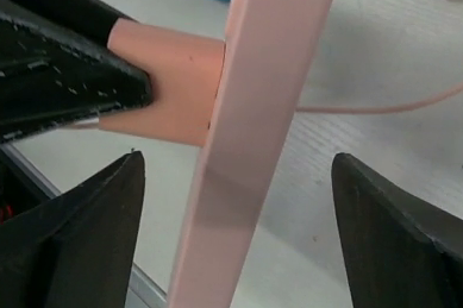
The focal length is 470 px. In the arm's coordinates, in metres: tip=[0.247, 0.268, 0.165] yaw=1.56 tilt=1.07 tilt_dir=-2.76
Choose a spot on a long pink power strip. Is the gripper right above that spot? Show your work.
Long pink power strip: at (225, 95)
Spot straight below the gripper: (266, 162)
Gap right in the image ≈ -0.006 m
Gap up in the image ≈ 0.022 m
Image right, in the arm's axes = (cos(yaw), sin(yaw)) = (cos(1.56), sin(1.56)) = (0.011, 1.000)
Image up, in the arm's axes = (-sin(yaw), cos(yaw)) = (-1.000, 0.011)
Move = gap right * image right + gap up * image up = -0.006 * (0.011, 1.000) + 0.022 * (-1.000, 0.011) = (-0.022, -0.006) m
Goal = tip + move = (0.247, 0.268) + (-0.022, -0.006) = (0.225, 0.262) m
Distance to move = sqrt((-0.022)^2 + (-0.006)^2) = 0.023 m
Lined up (within 0.02 m)? 0.023 >= 0.02, so no
